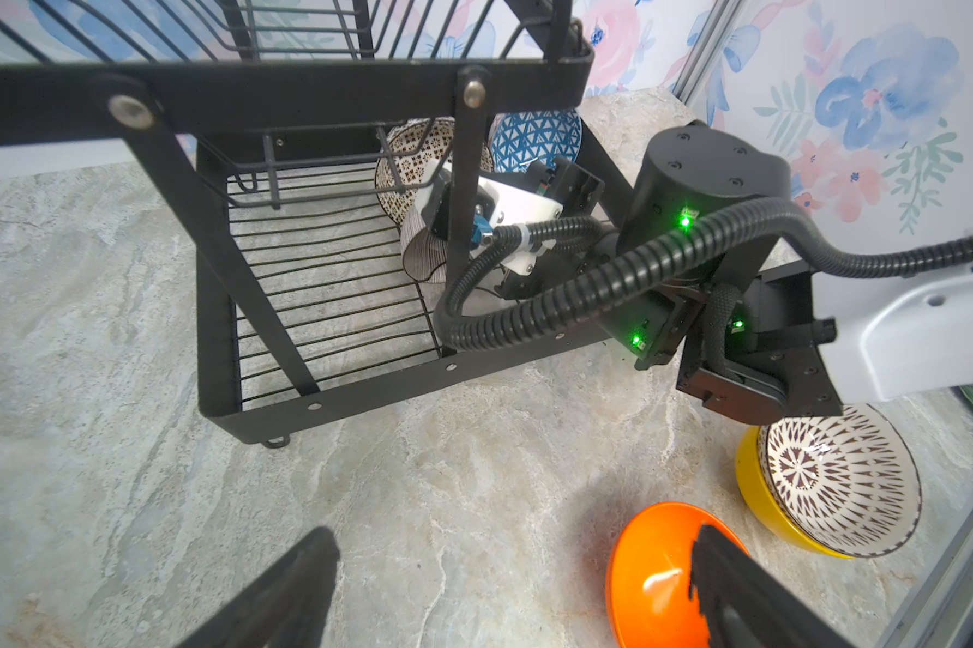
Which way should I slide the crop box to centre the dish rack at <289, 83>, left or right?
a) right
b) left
b)
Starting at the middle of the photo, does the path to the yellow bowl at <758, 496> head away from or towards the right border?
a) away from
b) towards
b)
